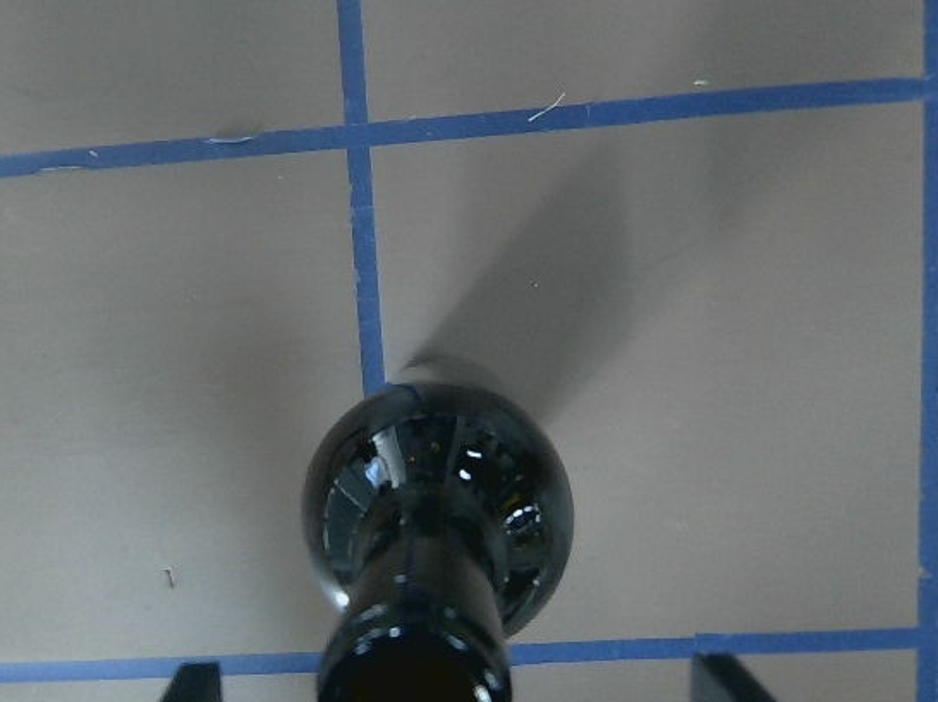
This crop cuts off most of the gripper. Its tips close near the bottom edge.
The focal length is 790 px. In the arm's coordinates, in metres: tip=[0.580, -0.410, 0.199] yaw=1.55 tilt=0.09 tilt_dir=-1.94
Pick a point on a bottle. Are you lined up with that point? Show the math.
Bottle: at (430, 524)
Where the gripper would land: (452, 677)
Offset right in the picture ≈ -0.005 m
Offset up in the picture ≈ 0.029 m
Picture right, in the arm's axes = (cos(yaw), sin(yaw)) = (cos(1.55), sin(1.55)) = (0.021, 1.000)
Picture up, in the arm's axes = (-sin(yaw), cos(yaw)) = (-1.000, 0.021)
Move = offset right × picture right + offset up × picture up = -0.005 × (0.021, 1.000) + 0.029 × (-1.000, 0.021) = (-0.029, -0.004) m
Target = tip + move = (0.580, -0.410) + (-0.029, -0.004) = (0.551, -0.414) m
Length of the move = √((-0.029)² + (-0.004)²) = 0.029 m
Lined up (within 0.02 m)? 0.029 ≥ 0.02, so no
